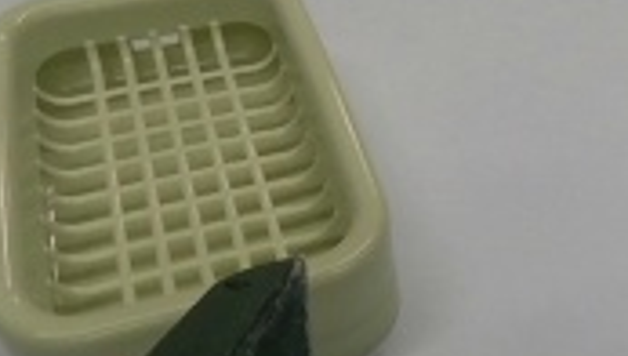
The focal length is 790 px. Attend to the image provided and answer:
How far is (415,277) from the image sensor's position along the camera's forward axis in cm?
20.2

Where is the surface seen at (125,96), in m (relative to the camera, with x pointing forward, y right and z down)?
(0.239, -0.051, -0.022)

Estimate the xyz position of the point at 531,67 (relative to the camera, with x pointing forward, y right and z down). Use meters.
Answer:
(0.259, 0.072, -0.037)

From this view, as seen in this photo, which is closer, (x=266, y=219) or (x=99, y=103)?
(x=266, y=219)

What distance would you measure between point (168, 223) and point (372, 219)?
0.183ft

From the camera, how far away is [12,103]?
21.7 cm

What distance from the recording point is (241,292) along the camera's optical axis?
0.095 meters

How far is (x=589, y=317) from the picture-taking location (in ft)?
0.616

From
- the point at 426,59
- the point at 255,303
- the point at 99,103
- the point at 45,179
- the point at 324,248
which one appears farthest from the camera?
the point at 426,59

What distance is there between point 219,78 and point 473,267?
0.303ft

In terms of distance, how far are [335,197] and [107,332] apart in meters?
0.060

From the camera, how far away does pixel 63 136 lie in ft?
0.753

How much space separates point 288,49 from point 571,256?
0.315 ft

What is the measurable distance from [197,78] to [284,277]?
0.497ft

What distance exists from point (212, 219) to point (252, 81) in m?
0.054

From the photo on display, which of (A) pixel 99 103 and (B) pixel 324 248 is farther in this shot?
(A) pixel 99 103

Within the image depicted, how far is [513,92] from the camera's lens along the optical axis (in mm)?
251

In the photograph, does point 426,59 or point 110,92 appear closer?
point 110,92

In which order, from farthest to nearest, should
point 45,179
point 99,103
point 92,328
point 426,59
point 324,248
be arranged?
1. point 426,59
2. point 99,103
3. point 45,179
4. point 324,248
5. point 92,328

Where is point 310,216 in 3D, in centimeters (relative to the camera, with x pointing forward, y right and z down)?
(19.8, 0.0, 1.0)

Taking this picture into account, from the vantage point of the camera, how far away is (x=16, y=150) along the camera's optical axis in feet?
0.675

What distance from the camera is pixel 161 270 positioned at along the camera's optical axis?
190 mm

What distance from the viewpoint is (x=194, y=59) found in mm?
247
